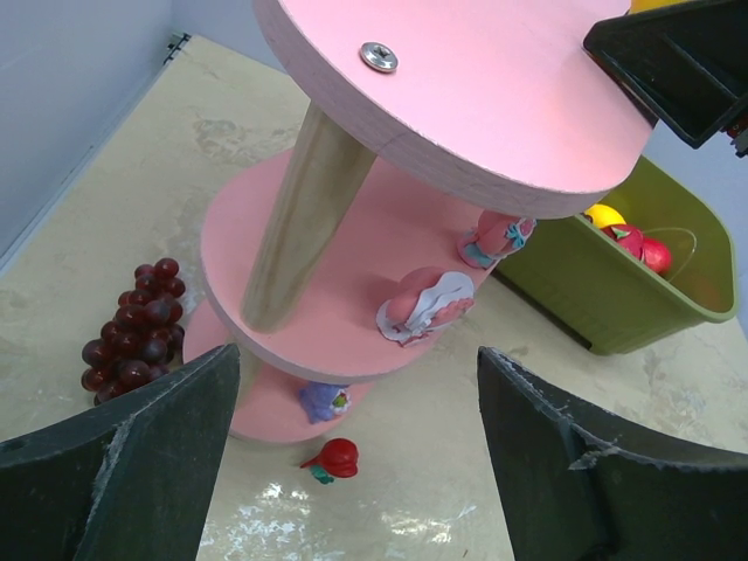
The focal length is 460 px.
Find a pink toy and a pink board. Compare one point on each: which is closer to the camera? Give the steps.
Pink toy: pixel (435, 295), depth ~ 25.2 cm
Pink board: pixel (497, 111), depth ~ 16.0 cm
Depths: 16.0 < 25.2
Closer to the camera: pink board
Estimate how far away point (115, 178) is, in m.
0.50
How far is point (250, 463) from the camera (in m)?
0.40
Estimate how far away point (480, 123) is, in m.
0.15
